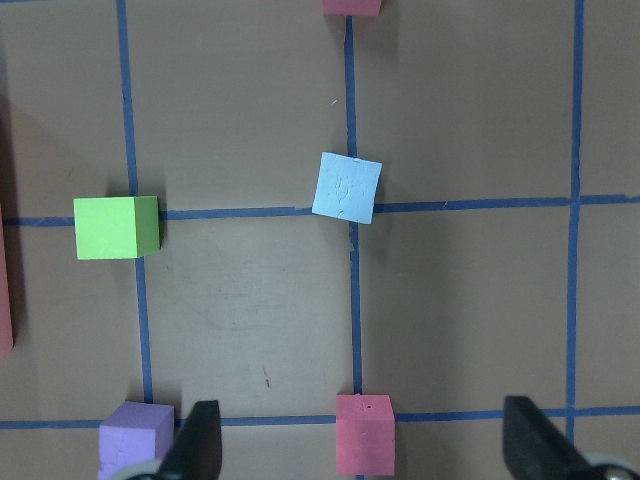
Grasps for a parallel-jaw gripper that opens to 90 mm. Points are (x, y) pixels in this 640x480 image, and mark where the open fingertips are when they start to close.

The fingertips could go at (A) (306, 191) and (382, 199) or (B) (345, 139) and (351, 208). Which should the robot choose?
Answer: A

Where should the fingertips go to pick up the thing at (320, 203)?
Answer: [[308, 182], [383, 196]]

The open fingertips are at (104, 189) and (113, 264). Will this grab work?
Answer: Yes

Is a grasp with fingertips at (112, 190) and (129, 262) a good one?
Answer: Yes

